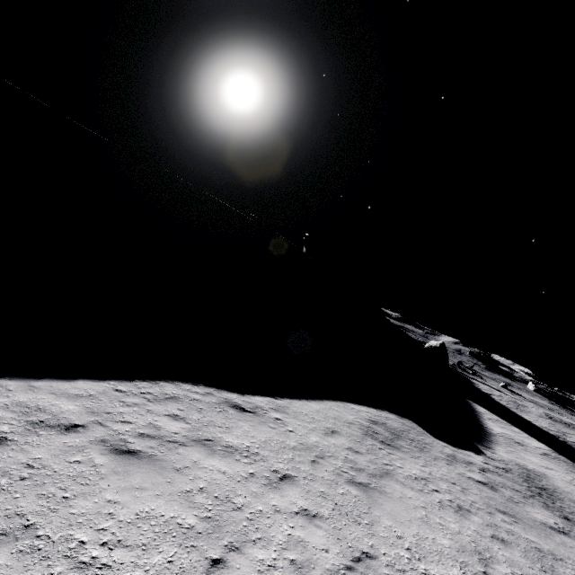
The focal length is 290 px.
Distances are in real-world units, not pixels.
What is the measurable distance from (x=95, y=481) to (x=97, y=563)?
1541mm

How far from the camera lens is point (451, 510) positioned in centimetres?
812

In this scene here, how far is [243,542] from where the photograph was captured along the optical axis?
15.8ft

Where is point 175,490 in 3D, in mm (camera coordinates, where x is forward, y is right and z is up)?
(5402, -2102, -3824)

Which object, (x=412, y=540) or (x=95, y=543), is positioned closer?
(x=95, y=543)

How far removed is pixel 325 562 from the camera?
195 inches

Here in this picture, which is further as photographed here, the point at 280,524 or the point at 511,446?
the point at 511,446

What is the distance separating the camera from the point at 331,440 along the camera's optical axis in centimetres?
966

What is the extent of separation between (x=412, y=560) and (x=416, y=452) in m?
6.69

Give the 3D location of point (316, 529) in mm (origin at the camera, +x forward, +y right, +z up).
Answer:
(5637, 572, -4747)

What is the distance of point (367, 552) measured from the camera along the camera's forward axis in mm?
5535

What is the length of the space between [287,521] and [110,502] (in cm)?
319

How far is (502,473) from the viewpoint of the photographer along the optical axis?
1369 centimetres

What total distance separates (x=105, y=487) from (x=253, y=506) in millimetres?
2718

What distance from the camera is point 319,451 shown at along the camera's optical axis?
8.63 metres

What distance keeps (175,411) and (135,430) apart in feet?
4.86

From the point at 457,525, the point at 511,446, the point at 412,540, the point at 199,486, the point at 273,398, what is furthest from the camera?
the point at 511,446

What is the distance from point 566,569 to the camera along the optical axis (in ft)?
24.8

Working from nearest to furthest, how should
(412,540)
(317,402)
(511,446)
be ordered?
(412,540) → (317,402) → (511,446)

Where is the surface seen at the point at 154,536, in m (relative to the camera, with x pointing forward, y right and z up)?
(4.42, -2.04, -3.83)

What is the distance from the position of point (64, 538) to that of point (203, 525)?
1.98m

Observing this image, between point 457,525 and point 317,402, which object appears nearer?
point 457,525

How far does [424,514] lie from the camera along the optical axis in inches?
292
